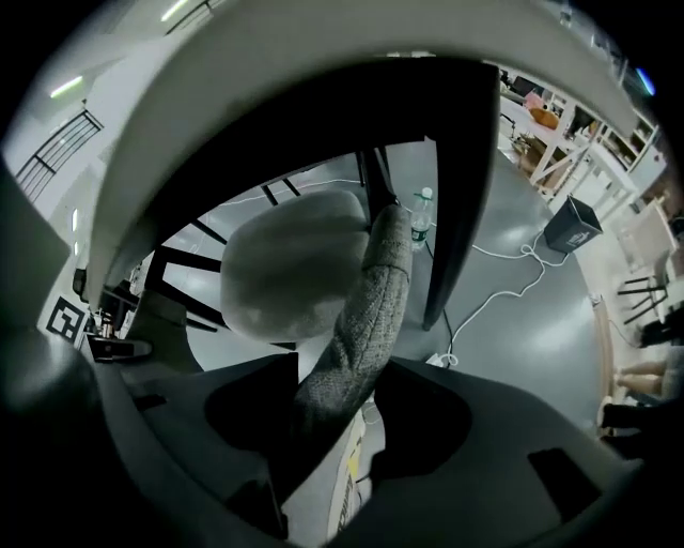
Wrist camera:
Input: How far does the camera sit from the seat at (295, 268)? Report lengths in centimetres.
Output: 25.5cm
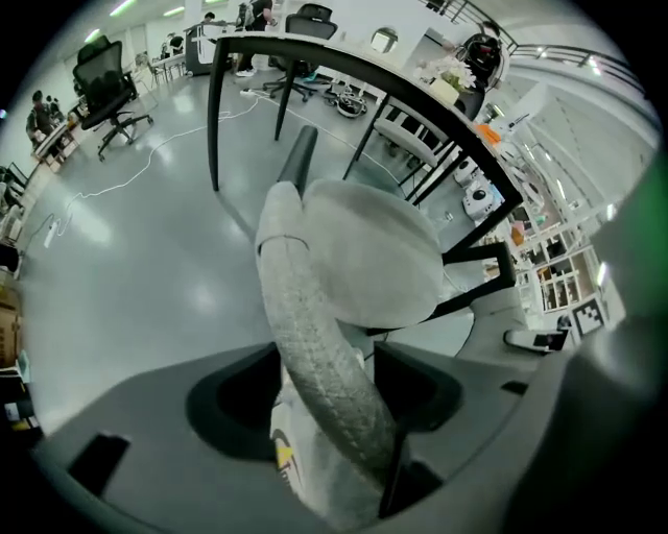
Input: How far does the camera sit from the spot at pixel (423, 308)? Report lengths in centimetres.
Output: 34.1cm
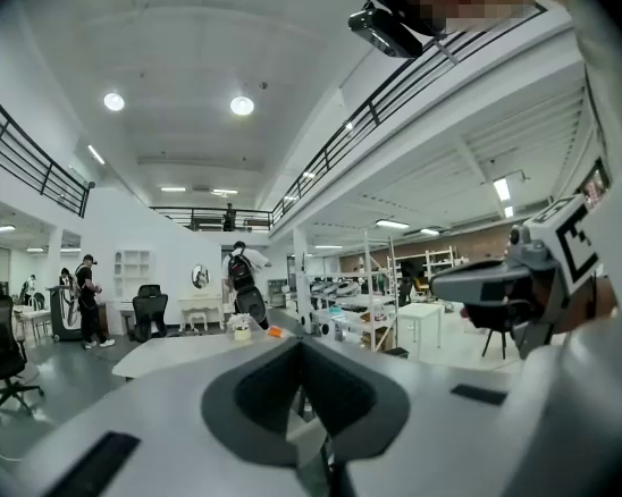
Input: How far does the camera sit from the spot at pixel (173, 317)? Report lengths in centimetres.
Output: 308.4cm
